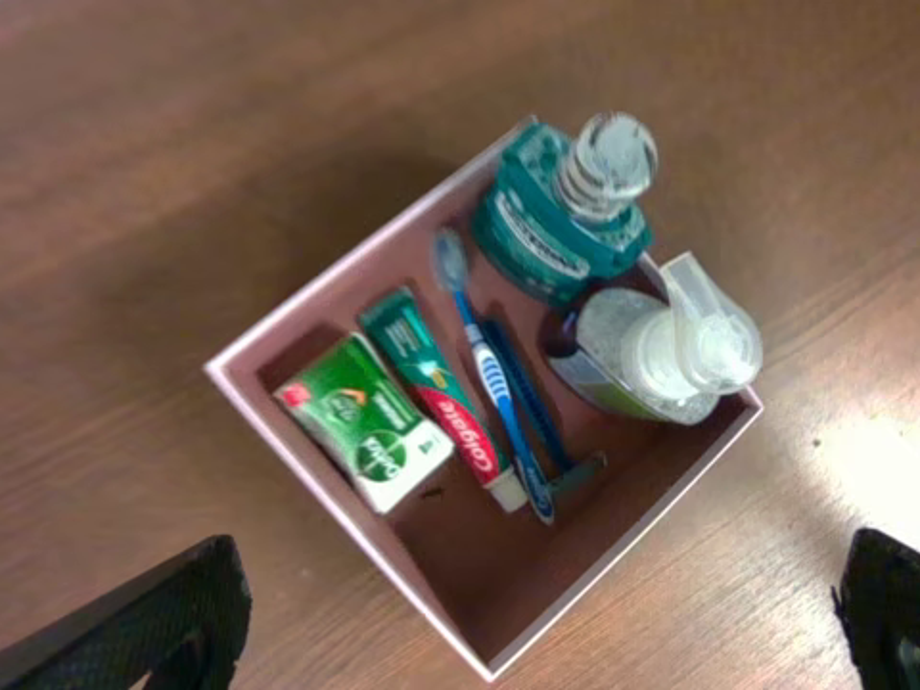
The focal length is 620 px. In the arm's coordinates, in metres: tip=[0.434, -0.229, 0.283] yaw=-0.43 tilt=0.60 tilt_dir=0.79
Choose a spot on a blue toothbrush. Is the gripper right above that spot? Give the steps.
Blue toothbrush: at (501, 386)
Spot straight below the gripper: (440, 453)
Error right in the picture ≈ 0.036 m
Error up in the picture ≈ 0.039 m
Picture right, in the arm's axes = (cos(yaw), sin(yaw)) = (cos(-0.43), sin(-0.43)) = (0.909, -0.417)
Picture up, in the arm's axes = (-sin(yaw), cos(yaw)) = (0.417, 0.909)
Move = error right × picture right + error up × picture up = 0.036 × (0.909, -0.417) + 0.039 × (0.417, 0.909) = (0.049, 0.020) m
Target = tip + move = (0.434, -0.229) + (0.049, 0.020) = (0.483, -0.209) m
Distance to move = √(0.049² + 0.020²) = 0.053 m
Lined up (within 0.02 m)? 0.053 ≥ 0.02, so no
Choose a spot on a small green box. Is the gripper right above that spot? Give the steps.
Small green box: at (367, 422)
Spot straight below the gripper: (440, 453)
Error right in the picture ≈ -0.041 m
Error up in the picture ≈ 0.017 m
Picture right, in the arm's axes = (cos(yaw), sin(yaw)) = (cos(-0.43), sin(-0.43)) = (0.909, -0.417)
Picture up, in the arm's axes = (-sin(yaw), cos(yaw)) = (0.417, 0.909)
Move = error right × picture right + error up × picture up = -0.041 × (0.909, -0.417) + 0.017 × (0.417, 0.909) = (-0.030, 0.033) m
Target = tip + move = (0.434, -0.229) + (-0.030, 0.033) = (0.404, -0.196) m
Distance to move = √((-0.030)² + 0.033²) = 0.045 m
Lined up (within 0.02 m)? 0.045 ≥ 0.02, so no
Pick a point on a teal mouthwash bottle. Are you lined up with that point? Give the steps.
Teal mouthwash bottle: at (558, 213)
Spot straight below the gripper: (440, 453)
Error right in the picture ≈ 0.039 m
Error up in the picture ≈ 0.106 m
Picture right, in the arm's axes = (cos(yaw), sin(yaw)) = (cos(-0.43), sin(-0.43)) = (0.909, -0.417)
Picture up, in the arm's axes = (-sin(yaw), cos(yaw)) = (0.417, 0.909)
Move = error right × picture right + error up × picture up = 0.039 × (0.909, -0.417) + 0.106 × (0.417, 0.909) = (0.080, 0.080) m
Target = tip + move = (0.434, -0.229) + (0.080, 0.080) = (0.514, -0.149) m
Distance to move = √(0.080² + 0.080²) = 0.113 m
Lined up (within 0.02 m)? 0.113 ≥ 0.02, so no
